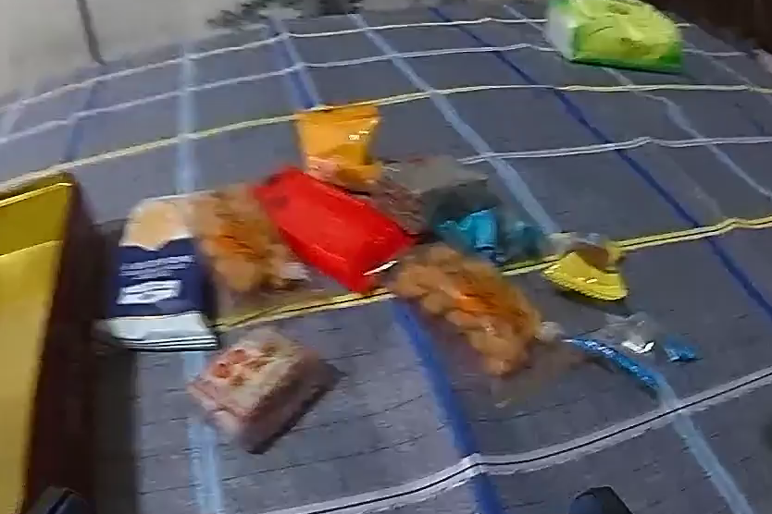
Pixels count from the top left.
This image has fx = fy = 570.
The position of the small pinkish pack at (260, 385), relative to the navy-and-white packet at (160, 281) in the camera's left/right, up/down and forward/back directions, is 61 mm to the right, 47 mm down and 62 mm back.
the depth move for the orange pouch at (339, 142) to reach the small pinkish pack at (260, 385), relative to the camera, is closer
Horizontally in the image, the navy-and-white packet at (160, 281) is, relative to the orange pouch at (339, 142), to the left.
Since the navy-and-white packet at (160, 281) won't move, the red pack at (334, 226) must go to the left in the image to meet it.
